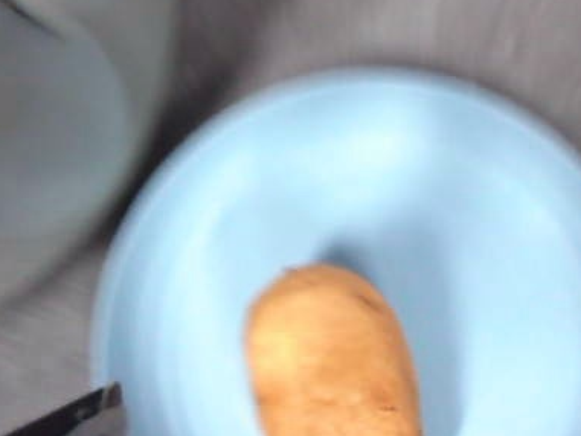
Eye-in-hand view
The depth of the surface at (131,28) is 21.4 cm.
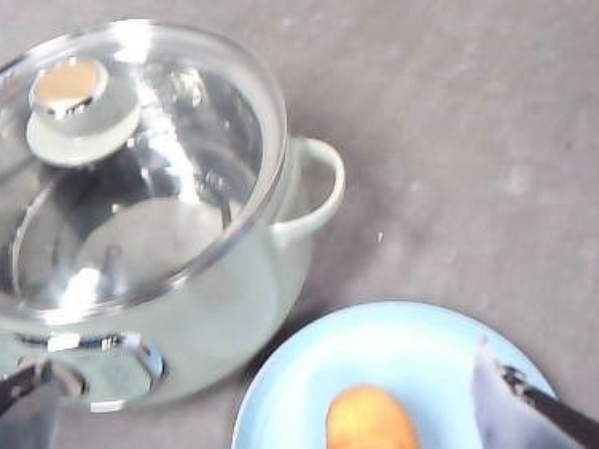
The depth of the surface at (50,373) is 37.7 cm.
